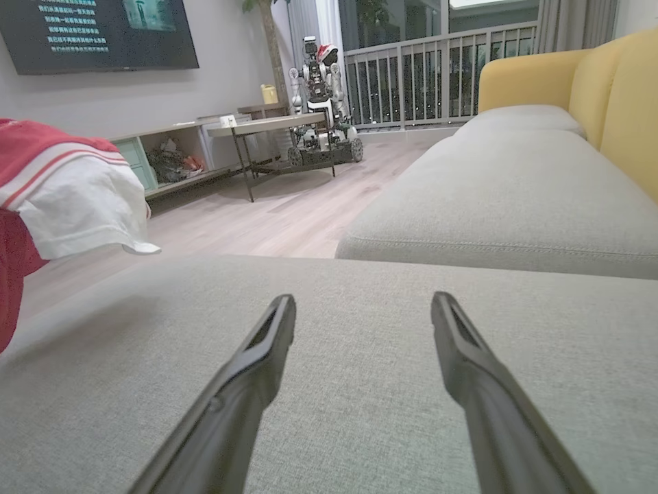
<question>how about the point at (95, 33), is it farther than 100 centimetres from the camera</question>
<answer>Yep</answer>
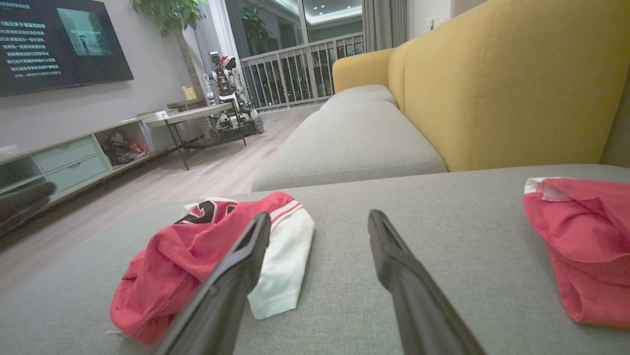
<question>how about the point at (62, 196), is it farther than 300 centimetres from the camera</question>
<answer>Nope</answer>
